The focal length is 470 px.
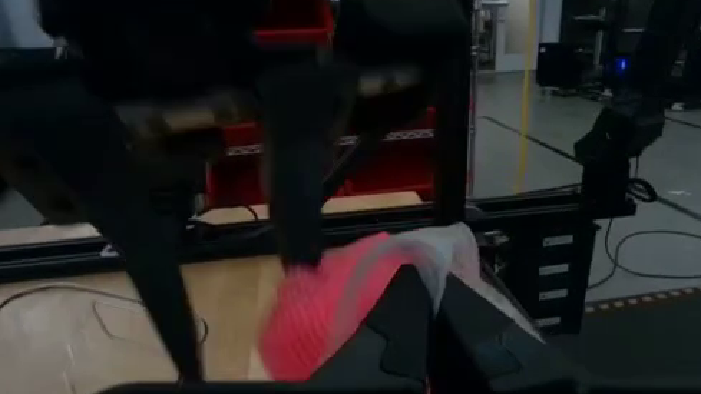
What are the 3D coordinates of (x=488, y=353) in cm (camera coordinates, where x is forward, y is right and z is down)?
(6.3, 1.9, 2.2)

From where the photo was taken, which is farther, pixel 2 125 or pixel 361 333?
pixel 2 125

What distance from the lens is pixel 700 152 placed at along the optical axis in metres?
3.382

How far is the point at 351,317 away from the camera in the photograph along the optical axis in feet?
0.363

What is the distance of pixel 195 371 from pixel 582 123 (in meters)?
4.747

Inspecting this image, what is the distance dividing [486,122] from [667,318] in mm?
3171

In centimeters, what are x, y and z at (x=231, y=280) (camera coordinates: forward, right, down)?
(55.1, -13.8, 9.7)

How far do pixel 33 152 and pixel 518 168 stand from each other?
3.246 metres

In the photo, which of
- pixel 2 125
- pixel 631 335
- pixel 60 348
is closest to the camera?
pixel 2 125

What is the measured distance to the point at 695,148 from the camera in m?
3.468

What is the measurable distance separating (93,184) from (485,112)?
4.783m

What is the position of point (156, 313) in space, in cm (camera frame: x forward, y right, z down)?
(11.9, -4.8, 2.9)

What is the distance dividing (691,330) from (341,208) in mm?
1497

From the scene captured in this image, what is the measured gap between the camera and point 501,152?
357.4cm

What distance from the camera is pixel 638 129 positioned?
1.902ft

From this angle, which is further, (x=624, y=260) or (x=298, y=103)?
(x=624, y=260)

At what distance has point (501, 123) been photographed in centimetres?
440.0

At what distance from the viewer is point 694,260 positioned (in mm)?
1947

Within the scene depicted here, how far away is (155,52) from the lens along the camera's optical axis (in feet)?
0.451

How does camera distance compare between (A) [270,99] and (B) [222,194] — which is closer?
(A) [270,99]

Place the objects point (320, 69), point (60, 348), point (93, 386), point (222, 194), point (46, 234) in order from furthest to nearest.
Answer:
point (222, 194), point (46, 234), point (60, 348), point (93, 386), point (320, 69)

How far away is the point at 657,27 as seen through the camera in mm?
573

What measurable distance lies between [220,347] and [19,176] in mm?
342
